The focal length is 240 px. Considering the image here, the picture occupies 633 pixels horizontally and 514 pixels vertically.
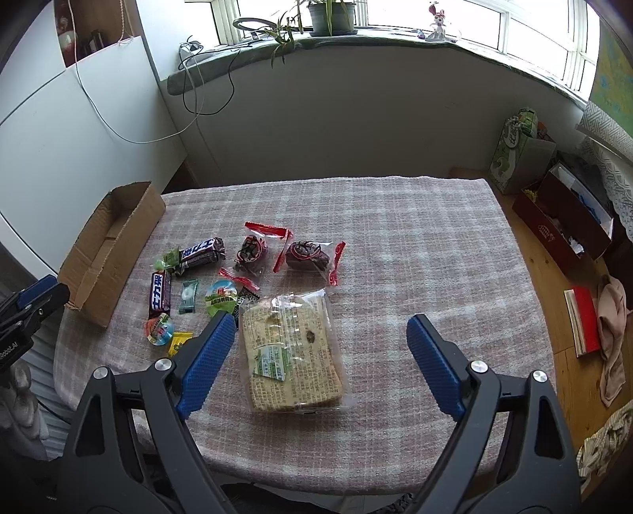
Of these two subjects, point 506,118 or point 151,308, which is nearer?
point 151,308

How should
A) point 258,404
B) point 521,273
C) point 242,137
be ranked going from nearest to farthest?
point 258,404, point 521,273, point 242,137

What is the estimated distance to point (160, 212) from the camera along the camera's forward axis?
0.377m

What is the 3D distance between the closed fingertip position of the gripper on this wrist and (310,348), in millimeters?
87

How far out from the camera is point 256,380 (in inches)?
7.40

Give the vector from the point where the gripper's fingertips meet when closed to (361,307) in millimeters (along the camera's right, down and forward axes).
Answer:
(45, 25, 126)

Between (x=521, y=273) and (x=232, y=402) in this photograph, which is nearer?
(x=232, y=402)

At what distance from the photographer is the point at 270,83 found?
560mm

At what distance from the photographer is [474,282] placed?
25.0cm

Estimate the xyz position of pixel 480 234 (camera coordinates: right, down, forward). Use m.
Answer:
(0.228, -0.023, 0.289)

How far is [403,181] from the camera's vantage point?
36.3 centimetres

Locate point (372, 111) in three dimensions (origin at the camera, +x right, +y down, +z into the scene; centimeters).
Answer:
(15.6, -40.4, 61.7)

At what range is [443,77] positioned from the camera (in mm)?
491

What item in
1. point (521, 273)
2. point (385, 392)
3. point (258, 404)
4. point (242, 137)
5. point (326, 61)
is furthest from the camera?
point (242, 137)

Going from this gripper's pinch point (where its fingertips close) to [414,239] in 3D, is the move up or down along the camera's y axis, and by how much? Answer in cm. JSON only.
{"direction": "up", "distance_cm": 5.1}

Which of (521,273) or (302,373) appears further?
(521,273)

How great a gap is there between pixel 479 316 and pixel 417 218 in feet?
0.515

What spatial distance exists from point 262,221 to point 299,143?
477 mm

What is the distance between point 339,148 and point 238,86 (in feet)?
1.212

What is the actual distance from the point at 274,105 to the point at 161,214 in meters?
0.458

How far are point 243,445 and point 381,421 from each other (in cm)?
13.7

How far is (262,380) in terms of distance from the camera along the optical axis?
18.8 centimetres

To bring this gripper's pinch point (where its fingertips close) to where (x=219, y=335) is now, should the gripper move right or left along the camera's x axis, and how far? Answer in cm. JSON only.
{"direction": "left", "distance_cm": 4.5}

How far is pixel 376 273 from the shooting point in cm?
27.7

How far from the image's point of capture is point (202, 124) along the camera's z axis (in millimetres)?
656

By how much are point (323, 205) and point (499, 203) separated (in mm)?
660

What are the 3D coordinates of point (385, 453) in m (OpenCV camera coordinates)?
(0.062, 0.187, 0.160)
